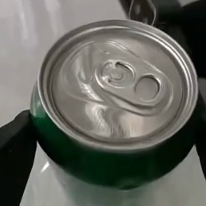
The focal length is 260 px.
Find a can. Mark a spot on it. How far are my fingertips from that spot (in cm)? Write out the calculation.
Where the fingertips would meet: pixel (117, 126), depth: about 11.0 cm
Can: pixel (115, 94), depth: about 9.0 cm
Forward = object depth - fingertip depth = 9.0 - 11.0 = -2.0 cm
Right of the fingertips: about -0.3 cm
Down from the fingertips: about -1.4 cm
Distance = sqrt(forward^2 + right^2 + down^2) = sqrt((-2.0)^2 + (-0.3)^2 + (-1.4)^2) = 2.5 cm
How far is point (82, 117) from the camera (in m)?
0.087
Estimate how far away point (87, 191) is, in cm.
18.5
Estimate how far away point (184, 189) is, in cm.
18.6
